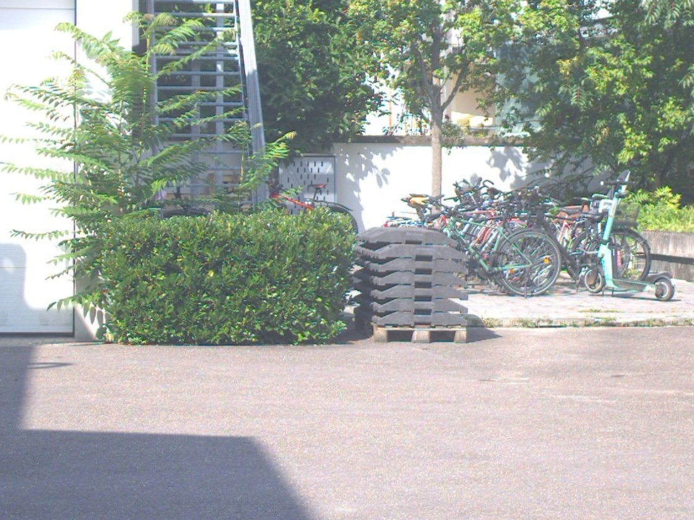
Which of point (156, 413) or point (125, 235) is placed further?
point (125, 235)

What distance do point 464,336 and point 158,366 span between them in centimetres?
369

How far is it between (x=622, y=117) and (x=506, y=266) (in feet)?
19.0

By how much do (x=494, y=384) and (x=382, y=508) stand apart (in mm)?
5915

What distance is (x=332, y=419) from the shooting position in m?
12.7

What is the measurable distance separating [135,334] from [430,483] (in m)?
9.57

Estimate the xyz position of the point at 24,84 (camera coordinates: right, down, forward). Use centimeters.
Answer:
(-305, -165, 1997)

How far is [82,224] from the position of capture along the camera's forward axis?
20072 millimetres

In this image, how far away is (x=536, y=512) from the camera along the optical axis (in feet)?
30.8

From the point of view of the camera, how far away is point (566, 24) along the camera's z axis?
97.9 ft

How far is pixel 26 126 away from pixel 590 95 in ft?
31.2

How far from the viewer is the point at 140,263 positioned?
1748 cm

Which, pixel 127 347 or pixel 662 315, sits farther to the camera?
pixel 662 315

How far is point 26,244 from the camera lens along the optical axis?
2006 cm

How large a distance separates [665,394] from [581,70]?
13.3 m

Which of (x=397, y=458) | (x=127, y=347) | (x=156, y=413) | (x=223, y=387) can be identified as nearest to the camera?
(x=397, y=458)

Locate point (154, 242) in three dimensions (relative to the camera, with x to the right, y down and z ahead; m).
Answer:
(-1.59, -0.15, 17.53)

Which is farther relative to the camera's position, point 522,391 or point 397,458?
point 522,391

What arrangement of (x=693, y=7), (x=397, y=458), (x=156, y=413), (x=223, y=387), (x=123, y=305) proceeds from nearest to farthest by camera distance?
(x=397, y=458) < (x=156, y=413) < (x=223, y=387) < (x=123, y=305) < (x=693, y=7)

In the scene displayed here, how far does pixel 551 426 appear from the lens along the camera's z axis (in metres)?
12.5

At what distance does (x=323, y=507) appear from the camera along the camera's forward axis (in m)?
9.33

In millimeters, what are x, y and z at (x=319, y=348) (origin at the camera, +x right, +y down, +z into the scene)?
(-225, 727, 17498)

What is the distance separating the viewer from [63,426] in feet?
39.4
